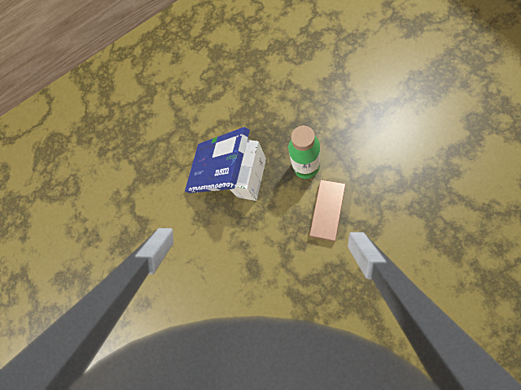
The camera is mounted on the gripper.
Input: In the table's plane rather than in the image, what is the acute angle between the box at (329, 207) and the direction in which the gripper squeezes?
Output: approx. 78°
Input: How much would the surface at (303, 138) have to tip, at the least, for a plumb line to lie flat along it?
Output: approx. 90°
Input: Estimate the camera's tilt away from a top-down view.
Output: approx. 19°
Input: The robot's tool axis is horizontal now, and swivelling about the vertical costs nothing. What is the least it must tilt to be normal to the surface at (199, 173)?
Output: approx. 51°
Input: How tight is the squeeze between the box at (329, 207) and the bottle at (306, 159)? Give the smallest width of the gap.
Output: approx. 1.5 cm
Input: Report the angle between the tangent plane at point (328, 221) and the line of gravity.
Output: approx. 90°
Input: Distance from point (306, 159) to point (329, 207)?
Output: approx. 8.8 cm
